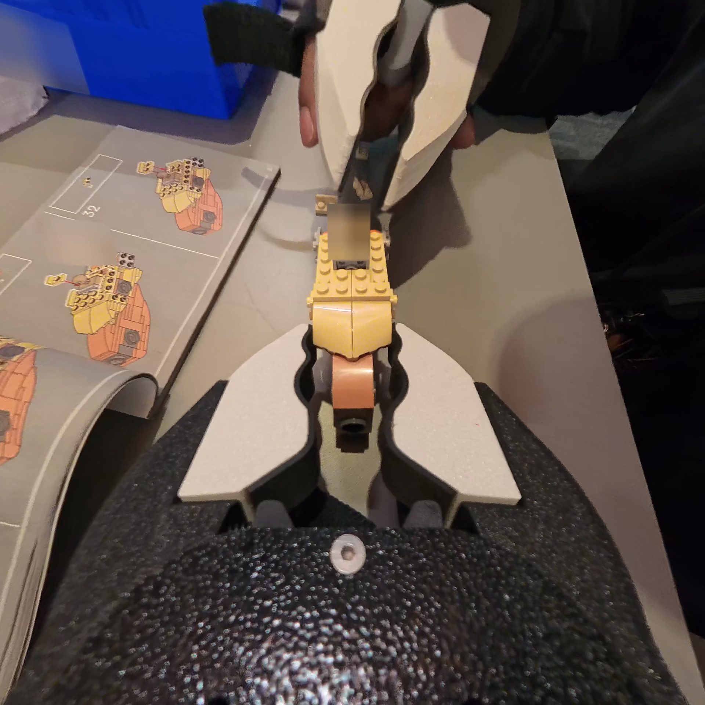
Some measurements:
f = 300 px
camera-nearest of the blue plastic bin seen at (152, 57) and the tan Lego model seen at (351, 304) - The tan Lego model
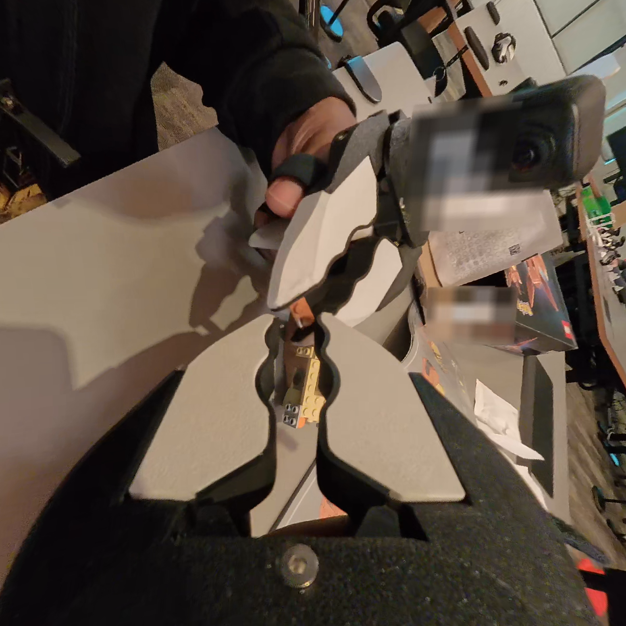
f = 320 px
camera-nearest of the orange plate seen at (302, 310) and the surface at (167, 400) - The surface at (167, 400)
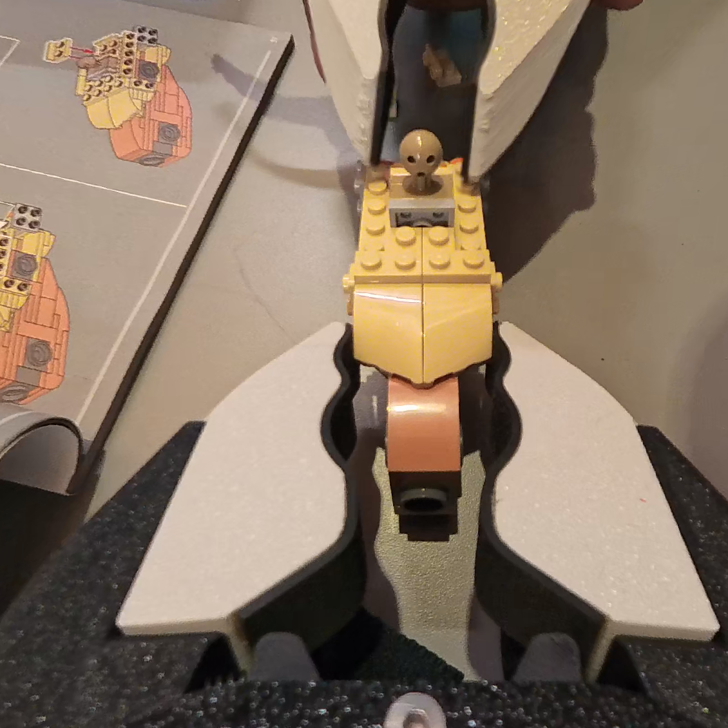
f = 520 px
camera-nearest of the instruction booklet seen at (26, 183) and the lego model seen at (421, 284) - The lego model
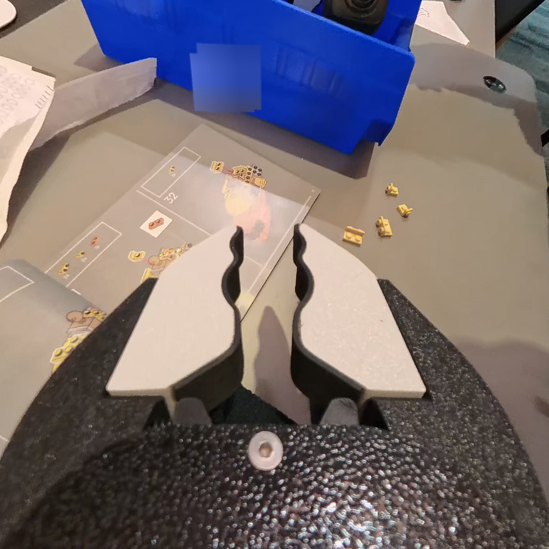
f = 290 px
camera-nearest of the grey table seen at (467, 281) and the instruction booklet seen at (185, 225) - The instruction booklet
